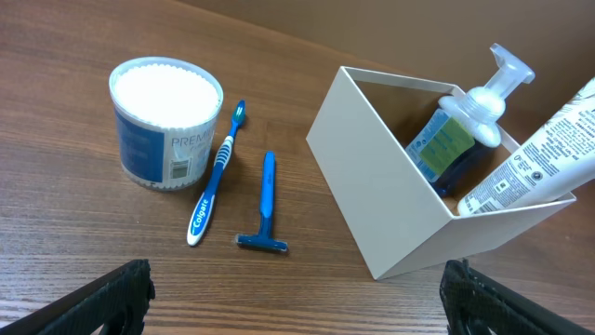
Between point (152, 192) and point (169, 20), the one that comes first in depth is point (152, 192).
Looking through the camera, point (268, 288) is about 0.231 meters away.
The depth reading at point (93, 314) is 0.070 meters.
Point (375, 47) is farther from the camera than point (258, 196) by 0.326 meters.
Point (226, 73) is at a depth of 0.414 meters.
